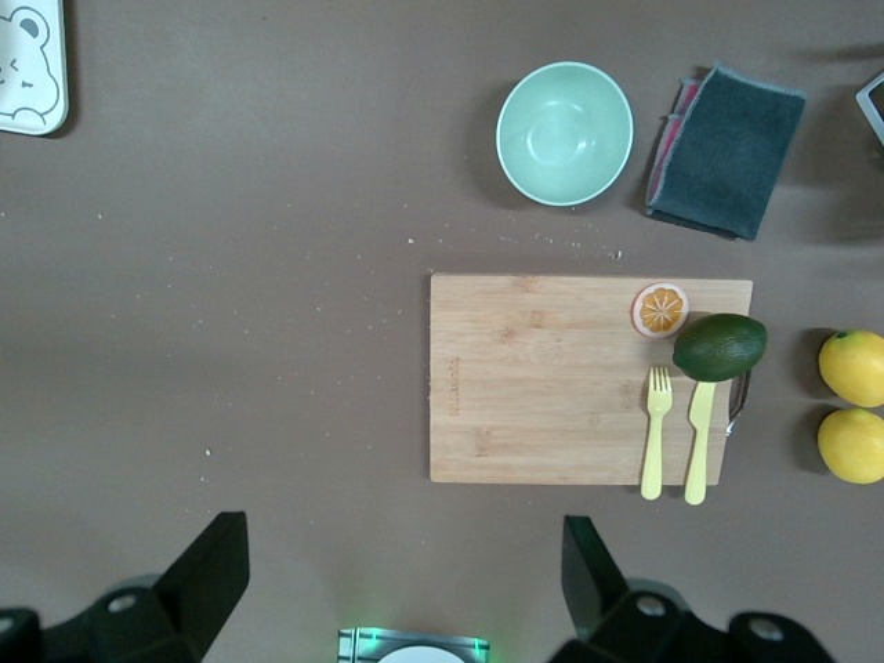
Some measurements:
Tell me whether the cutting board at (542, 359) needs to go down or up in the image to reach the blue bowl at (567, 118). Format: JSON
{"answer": "up"}
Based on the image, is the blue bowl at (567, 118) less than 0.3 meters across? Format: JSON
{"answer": true}
